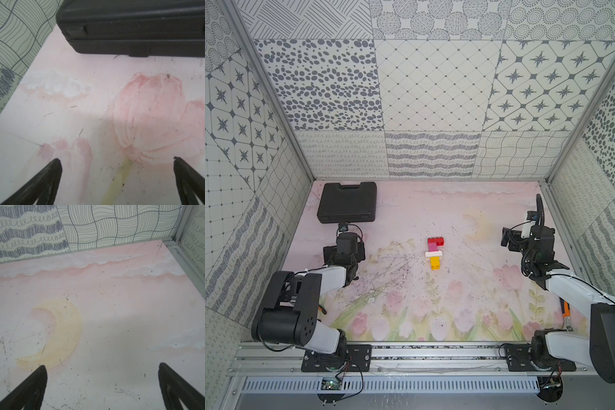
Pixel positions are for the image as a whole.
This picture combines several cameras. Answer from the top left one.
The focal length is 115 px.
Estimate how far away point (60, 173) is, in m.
0.097
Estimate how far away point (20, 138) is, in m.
0.165
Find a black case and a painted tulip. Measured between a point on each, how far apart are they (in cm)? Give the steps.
Black case: at (151, 26), depth ≈ 12.5 cm
Painted tulip: at (159, 115), depth ≈ 13.4 cm
Offset across the image ≈ 9.2 cm
Depth offset = 13.4 - 12.5 = 0.9 cm
Straight-line distance = √(offset across the image² + depth offset²) = √(9.2² + 0.9²) = 9.2 cm
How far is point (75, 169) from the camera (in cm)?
13.2
